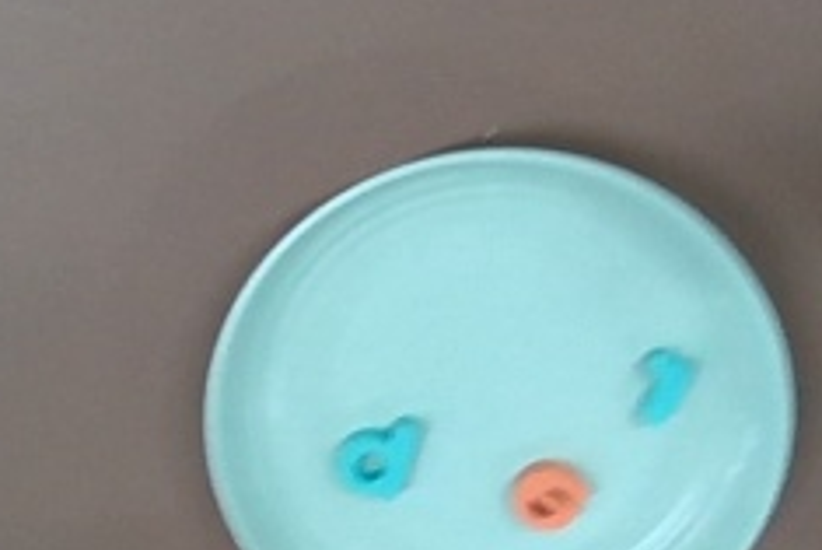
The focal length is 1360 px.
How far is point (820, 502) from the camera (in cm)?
48.9
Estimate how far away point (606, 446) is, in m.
0.47
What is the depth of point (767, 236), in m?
0.45
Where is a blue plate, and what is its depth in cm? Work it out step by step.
Position in the image: (505, 383)
Edges: (220, 494), (781, 334)
Span in pixels = sqrt((781 - 220)^2 + (494 - 334)^2) = 583 px
True span ≈ 19.6 cm
Depth = focal length * true span / span in pixels = 1360 * 19.6 / 583 = 45.7 cm
